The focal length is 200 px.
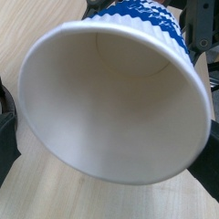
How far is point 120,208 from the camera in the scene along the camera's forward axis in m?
0.19

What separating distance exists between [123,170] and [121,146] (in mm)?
13

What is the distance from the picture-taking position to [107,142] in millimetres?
109

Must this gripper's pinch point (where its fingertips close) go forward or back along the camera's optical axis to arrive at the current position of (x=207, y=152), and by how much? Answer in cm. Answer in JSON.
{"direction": "back", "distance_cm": 3.6}

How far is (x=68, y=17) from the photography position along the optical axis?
32.8 centimetres

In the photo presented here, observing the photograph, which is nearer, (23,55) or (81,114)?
(81,114)

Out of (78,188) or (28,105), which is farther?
(78,188)

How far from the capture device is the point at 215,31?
150 mm

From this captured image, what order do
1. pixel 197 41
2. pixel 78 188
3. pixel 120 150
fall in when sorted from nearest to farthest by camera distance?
pixel 120 150 < pixel 197 41 < pixel 78 188

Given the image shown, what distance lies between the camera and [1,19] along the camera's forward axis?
28.3cm

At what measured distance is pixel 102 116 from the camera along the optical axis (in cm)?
11.5

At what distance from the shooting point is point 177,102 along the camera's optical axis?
0.10m

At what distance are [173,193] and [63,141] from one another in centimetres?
15.6

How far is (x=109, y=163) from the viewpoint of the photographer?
10.2 centimetres

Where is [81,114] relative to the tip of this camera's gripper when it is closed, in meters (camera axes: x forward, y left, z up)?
(-0.002, 0.007, 0.005)

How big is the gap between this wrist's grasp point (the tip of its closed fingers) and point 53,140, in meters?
0.03

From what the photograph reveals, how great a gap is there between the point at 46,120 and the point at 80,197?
0.376 ft

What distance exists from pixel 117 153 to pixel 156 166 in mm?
21

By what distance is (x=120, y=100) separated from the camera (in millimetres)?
120

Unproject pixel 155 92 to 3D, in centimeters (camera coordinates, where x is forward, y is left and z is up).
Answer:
(11.3, -2.4, 0.9)

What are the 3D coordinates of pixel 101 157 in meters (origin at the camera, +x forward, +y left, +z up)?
(0.104, 0.004, -0.025)

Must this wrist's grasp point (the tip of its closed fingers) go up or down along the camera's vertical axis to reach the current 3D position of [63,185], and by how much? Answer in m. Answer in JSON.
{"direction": "down", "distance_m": 0.065}

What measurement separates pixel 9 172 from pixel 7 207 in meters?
0.03

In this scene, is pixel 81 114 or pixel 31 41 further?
pixel 31 41

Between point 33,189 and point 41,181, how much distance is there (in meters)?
0.01

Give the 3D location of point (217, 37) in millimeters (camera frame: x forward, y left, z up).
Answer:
(151, -74, 50)

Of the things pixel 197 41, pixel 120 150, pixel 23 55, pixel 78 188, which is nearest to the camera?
pixel 120 150
